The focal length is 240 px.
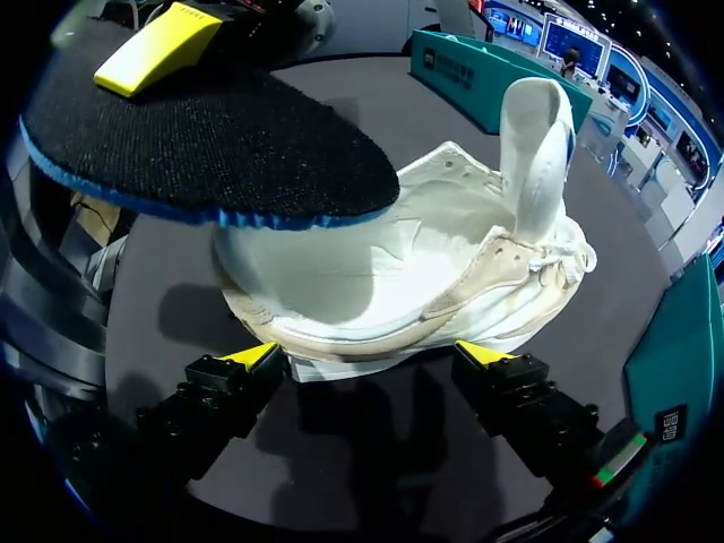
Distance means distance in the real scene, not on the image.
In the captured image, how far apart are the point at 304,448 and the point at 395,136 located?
0.376 metres

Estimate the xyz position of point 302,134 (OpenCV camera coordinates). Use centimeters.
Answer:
(-2.1, -4.1, 6.8)

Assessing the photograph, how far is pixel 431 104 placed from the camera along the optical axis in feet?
1.263

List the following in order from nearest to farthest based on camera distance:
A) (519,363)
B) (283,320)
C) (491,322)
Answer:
(519,363)
(283,320)
(491,322)

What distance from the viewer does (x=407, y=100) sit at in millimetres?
394

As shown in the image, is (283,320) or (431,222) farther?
(431,222)

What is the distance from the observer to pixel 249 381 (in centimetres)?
7.4

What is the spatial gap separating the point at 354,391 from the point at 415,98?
0.498 meters

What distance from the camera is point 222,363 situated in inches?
2.73

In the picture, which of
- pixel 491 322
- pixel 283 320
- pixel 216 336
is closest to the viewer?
pixel 283 320

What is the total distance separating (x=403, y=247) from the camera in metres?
0.163

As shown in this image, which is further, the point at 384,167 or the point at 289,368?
the point at 289,368

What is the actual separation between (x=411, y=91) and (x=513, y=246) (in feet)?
1.639

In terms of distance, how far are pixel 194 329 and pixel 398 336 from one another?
193mm

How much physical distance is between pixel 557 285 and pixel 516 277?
0.076 metres

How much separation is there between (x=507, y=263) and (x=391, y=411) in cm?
12.8

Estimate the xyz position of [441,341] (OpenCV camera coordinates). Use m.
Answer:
(0.037, 0.040, 0.112)

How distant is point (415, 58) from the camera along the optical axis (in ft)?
1.463

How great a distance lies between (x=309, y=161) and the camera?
0.207 ft

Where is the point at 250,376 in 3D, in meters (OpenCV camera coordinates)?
(-0.044, 0.044, 0.076)

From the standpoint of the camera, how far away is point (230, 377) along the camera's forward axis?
6.2 centimetres

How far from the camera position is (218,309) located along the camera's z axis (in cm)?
18.5

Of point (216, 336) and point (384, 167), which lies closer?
point (384, 167)
